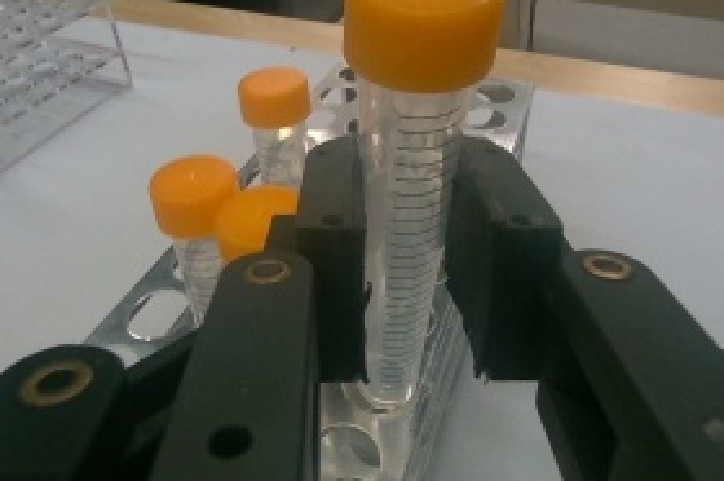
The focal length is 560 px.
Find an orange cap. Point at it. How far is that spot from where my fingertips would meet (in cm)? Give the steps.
Where the fingertips would meet: pixel (408, 224), depth ~ 11.2 cm
Orange cap: pixel (195, 184), depth ~ 13.0 cm
Ahead = object depth - fingertip depth = 13.0 - 11.2 = 1.8 cm
Right of the fingertips ~ -4.8 cm
Down from the fingertips ~ -0.8 cm
Straight-line distance = sqrt(ahead**2 + right**2 + down**2) = sqrt(1.8**2 + (-4.8)**2 + (-0.8)**2) = 5.2 cm
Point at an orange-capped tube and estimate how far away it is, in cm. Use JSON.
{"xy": [275, 94], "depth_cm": 16.2}
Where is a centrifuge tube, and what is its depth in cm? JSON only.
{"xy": [415, 78], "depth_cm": 6.9}
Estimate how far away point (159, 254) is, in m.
0.295
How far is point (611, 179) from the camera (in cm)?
33.2
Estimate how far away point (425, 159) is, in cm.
8.1
